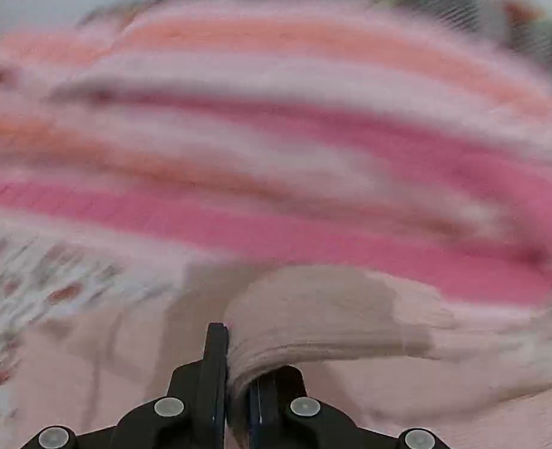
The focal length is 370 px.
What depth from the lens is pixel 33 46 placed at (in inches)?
14.28

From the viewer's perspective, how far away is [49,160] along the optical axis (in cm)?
40.8

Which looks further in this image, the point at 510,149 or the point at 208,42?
the point at 208,42

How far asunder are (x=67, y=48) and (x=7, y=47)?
11.4 cm

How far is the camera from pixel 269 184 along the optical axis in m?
0.35

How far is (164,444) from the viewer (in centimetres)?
6.7

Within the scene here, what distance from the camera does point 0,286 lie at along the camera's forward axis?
0.922 ft

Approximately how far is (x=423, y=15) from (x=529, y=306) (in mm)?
310

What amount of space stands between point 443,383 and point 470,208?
153 mm

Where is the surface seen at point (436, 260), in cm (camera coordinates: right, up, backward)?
(15.2, -3.2, -32.4)

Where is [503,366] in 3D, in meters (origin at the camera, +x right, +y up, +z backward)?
(0.192, -0.112, -0.248)

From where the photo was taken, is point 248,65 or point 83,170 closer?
point 248,65

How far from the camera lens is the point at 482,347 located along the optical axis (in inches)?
10.46

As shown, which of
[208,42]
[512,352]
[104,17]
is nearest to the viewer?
[512,352]

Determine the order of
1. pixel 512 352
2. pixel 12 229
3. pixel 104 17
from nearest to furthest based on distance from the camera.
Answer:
1. pixel 512 352
2. pixel 12 229
3. pixel 104 17

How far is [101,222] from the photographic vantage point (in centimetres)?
35.6

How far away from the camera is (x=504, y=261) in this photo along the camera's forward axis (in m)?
0.32

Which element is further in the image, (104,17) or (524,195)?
(104,17)

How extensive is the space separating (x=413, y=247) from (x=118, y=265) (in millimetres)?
278

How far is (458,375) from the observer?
0.781ft

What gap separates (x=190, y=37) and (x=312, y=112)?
0.453ft

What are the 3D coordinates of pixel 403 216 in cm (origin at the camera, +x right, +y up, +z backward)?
(11.9, 0.8, -33.3)

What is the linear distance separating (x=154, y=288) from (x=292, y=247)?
12.8 centimetres
